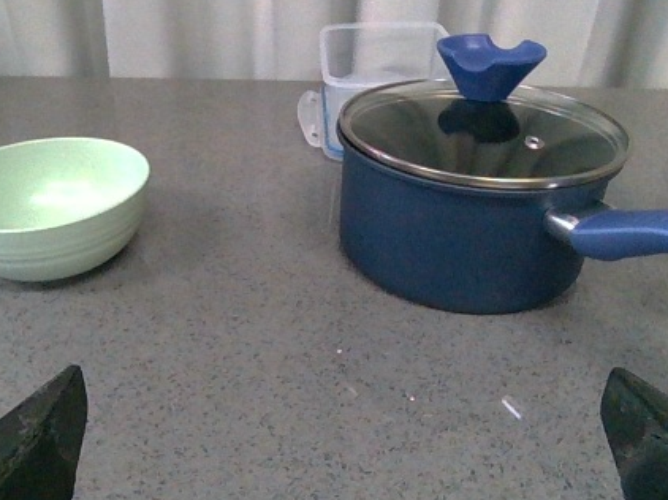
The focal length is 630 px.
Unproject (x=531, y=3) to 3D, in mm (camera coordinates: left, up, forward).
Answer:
(-223, 281, 732)

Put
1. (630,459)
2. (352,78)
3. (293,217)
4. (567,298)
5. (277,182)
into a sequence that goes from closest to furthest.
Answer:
(630,459)
(567,298)
(293,217)
(277,182)
(352,78)

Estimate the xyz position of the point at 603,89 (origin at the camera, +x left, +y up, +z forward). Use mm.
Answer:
(-320, 192, 775)

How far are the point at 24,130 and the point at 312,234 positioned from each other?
34.9 cm

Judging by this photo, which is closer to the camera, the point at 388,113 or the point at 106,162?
the point at 388,113

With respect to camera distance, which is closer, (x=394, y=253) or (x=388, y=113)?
(x=394, y=253)

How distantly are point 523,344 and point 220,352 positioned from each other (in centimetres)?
16.8

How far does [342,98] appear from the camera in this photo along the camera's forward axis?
53.5 centimetres

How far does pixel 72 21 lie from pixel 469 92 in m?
0.575

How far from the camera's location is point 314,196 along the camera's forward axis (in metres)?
0.505

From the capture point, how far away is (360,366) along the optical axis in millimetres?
337

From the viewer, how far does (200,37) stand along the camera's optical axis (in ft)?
2.535

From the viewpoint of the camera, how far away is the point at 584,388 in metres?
0.333

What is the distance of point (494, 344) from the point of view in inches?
14.15

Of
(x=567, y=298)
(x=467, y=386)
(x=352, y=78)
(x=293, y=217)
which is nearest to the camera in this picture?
(x=467, y=386)

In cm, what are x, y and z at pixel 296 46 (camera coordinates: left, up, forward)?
(4.5, 24.4, 75.1)

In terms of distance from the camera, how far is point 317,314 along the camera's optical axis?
37.4 cm

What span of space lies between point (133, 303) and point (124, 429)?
10.1 centimetres

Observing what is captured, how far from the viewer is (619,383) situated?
0.332ft

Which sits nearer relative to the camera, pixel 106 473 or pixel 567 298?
pixel 106 473

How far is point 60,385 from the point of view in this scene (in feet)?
0.290

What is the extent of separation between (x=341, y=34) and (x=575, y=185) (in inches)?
18.02

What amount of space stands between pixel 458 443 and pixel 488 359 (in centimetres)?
6.5
